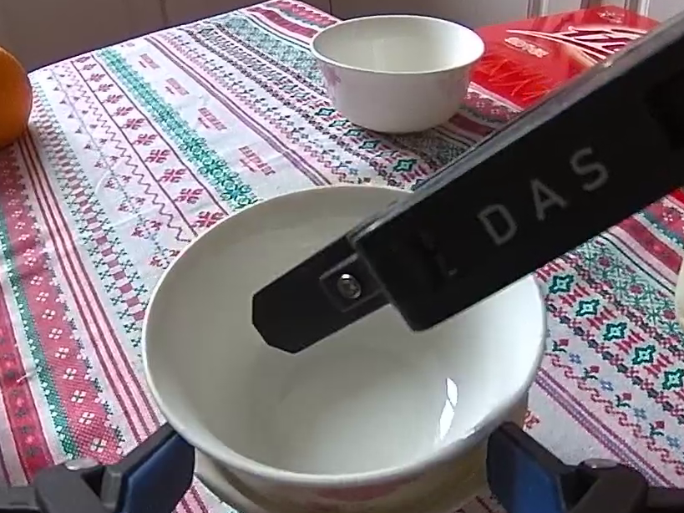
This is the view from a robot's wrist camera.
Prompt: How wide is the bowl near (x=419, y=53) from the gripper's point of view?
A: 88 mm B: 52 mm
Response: A

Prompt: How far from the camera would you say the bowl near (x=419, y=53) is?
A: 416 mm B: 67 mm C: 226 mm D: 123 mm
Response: A

